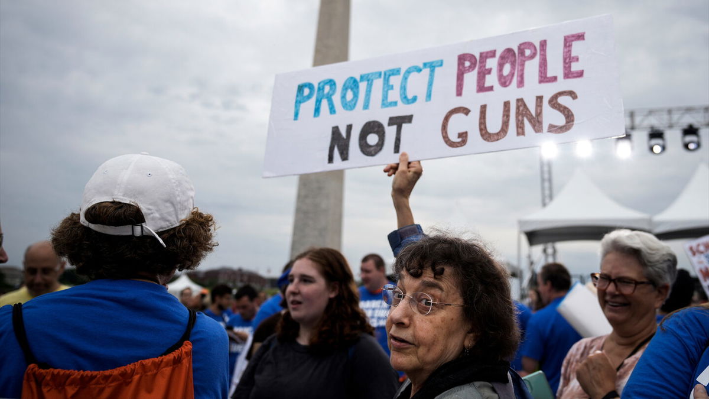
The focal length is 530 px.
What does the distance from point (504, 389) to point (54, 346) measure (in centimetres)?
98

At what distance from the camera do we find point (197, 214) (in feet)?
4.58

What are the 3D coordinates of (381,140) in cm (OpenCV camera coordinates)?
(11, -24, 214)

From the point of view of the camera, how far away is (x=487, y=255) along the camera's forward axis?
146 centimetres

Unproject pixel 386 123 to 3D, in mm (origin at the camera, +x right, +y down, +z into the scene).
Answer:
(130, -310, 2164)

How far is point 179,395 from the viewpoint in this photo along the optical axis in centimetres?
114

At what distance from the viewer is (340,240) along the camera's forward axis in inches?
410

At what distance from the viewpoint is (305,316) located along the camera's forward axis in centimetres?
242

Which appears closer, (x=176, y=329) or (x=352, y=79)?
(x=176, y=329)

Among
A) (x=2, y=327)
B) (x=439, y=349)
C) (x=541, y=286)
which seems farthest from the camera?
(x=541, y=286)

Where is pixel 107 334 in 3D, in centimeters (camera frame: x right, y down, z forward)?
(-54, 29, 114)

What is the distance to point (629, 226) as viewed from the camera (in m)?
8.89

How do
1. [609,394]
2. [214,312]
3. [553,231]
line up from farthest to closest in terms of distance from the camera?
1. [553,231]
2. [214,312]
3. [609,394]

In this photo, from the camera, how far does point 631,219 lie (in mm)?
8906

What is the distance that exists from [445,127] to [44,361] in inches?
59.4

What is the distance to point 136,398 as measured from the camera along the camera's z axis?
3.61 feet

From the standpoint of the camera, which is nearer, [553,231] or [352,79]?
[352,79]

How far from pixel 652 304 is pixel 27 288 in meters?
3.54

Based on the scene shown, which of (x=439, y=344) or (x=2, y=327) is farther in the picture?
(x=439, y=344)

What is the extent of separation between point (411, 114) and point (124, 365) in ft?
4.69

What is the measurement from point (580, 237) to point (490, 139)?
9241 millimetres

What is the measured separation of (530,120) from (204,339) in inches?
52.7

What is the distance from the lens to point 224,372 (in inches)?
50.9
